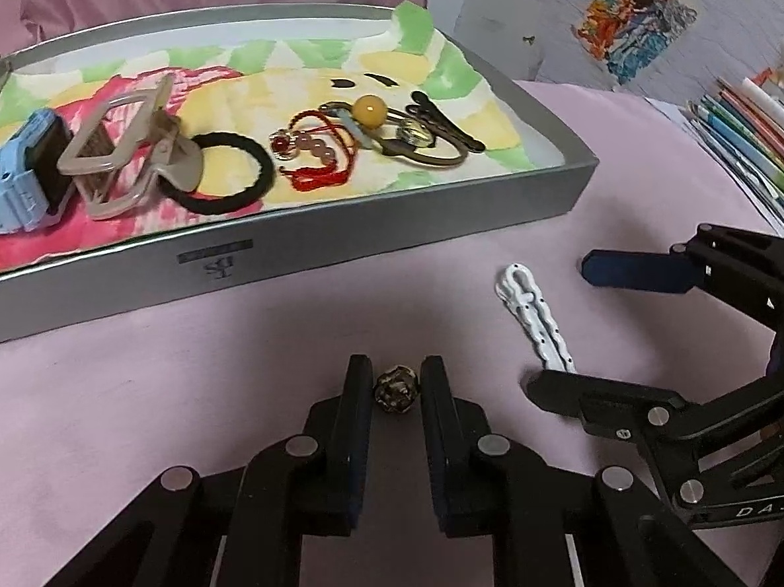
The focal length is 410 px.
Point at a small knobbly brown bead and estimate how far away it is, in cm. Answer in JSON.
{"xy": [395, 389], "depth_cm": 12.2}
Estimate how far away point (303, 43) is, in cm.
28.9
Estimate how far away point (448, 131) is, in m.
0.228
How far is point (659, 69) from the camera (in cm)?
76.9
